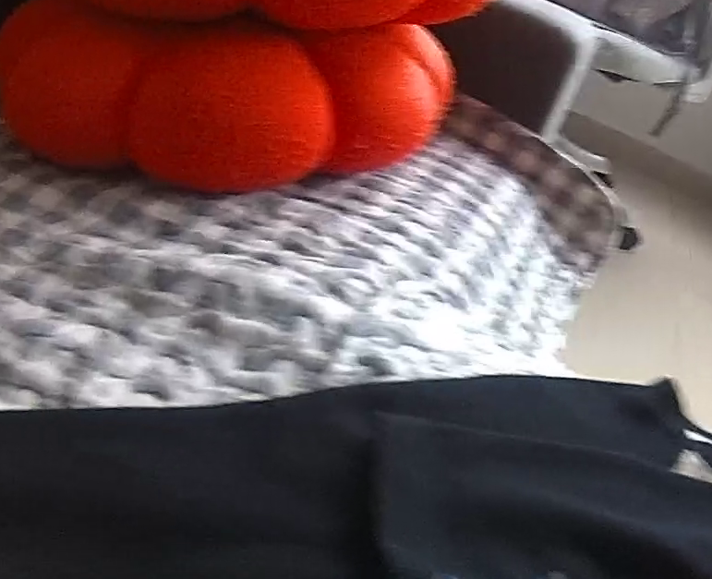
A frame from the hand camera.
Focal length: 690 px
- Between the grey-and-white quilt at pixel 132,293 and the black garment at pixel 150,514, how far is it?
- about 14.3 cm
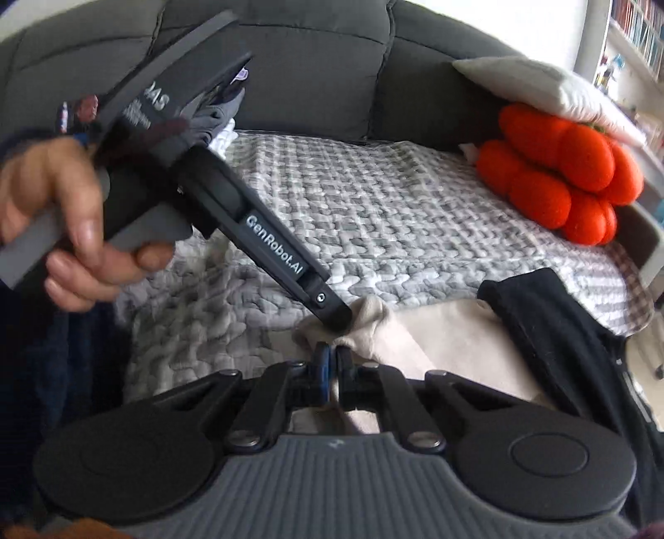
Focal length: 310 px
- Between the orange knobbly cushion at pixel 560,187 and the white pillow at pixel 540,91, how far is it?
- about 18.7 cm
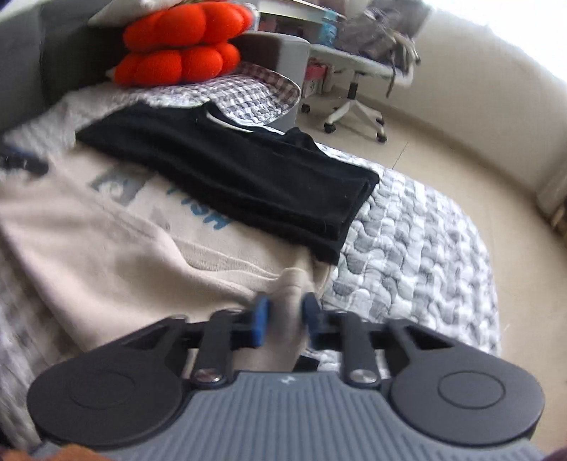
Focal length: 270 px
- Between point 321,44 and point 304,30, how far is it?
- about 30.0 cm
